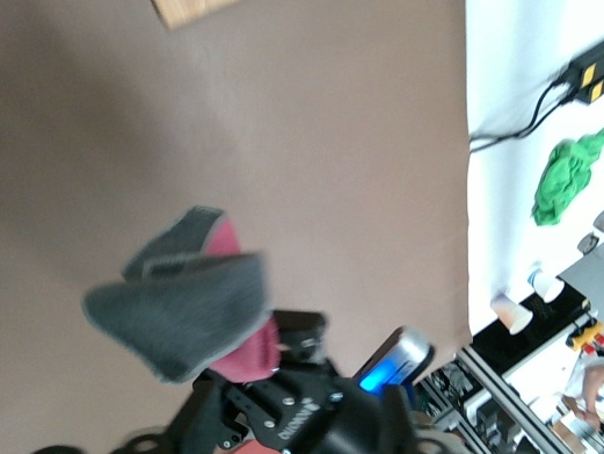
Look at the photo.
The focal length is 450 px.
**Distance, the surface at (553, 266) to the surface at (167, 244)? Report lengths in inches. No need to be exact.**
Approximately 49in

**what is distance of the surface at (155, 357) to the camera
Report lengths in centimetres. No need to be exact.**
Approximately 21cm

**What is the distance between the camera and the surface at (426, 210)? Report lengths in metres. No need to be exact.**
Approximately 0.77m

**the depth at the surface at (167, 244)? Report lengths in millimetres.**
Approximately 249mm

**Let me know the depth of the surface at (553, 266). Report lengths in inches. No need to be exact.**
Approximately 48in

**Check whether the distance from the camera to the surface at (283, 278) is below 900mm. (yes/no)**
Yes

